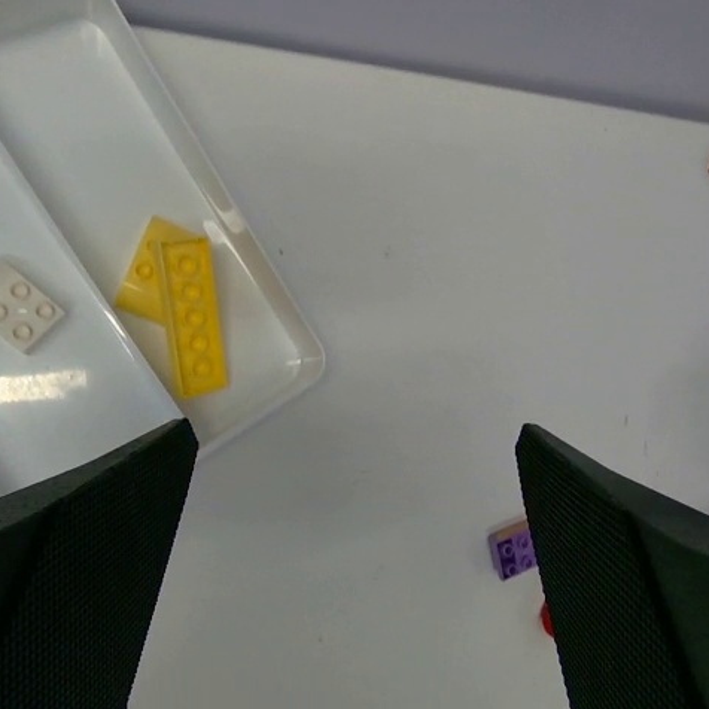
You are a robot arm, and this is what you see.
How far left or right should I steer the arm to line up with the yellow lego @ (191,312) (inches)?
Left by 4.2 in.

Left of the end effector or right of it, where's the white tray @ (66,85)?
Left.

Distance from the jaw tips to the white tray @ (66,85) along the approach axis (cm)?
26.2 cm.

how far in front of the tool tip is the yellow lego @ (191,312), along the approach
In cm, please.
16.1 cm.

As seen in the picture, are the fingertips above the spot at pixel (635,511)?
Yes.

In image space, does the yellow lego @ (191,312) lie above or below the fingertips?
Above.

